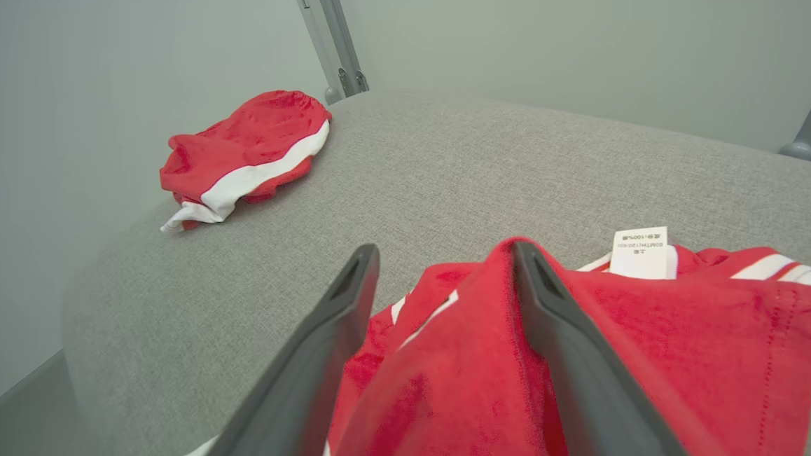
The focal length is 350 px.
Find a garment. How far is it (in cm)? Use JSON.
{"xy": [251, 154], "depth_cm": 34.9}
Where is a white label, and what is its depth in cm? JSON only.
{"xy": [639, 243], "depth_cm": 18.3}
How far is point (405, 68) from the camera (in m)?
0.865
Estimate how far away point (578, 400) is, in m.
0.063
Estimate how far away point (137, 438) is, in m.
0.204
